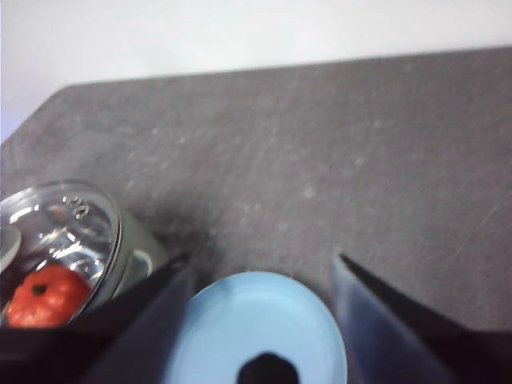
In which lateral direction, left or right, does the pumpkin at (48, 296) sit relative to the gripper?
left
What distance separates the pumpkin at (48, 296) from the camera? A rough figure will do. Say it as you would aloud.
thirty-seven centimetres
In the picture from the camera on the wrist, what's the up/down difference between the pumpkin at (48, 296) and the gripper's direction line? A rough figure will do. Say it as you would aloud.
down sixteen centimetres
